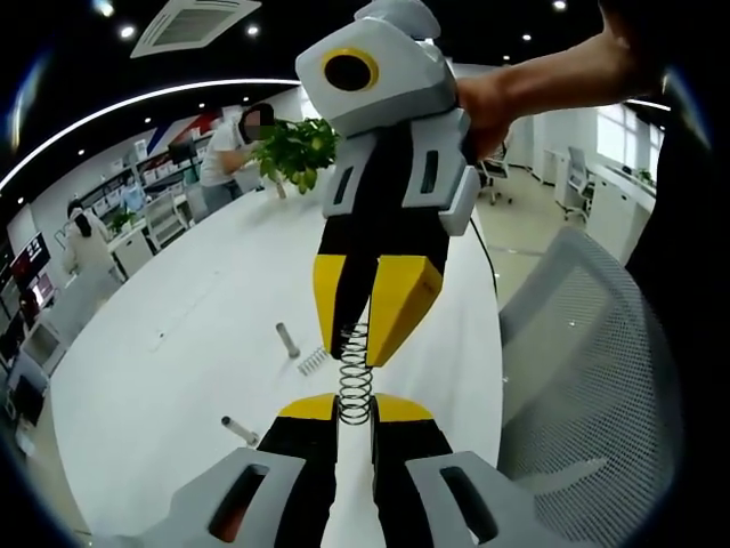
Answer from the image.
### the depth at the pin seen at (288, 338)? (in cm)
28.9 centimeters.

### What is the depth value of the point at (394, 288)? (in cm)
9.2 centimeters.

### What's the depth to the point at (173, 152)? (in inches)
101.9 inches.

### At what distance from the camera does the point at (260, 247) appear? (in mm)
603 millimeters.

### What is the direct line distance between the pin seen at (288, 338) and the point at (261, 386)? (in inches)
3.0 inches.

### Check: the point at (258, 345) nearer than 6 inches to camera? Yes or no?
No.

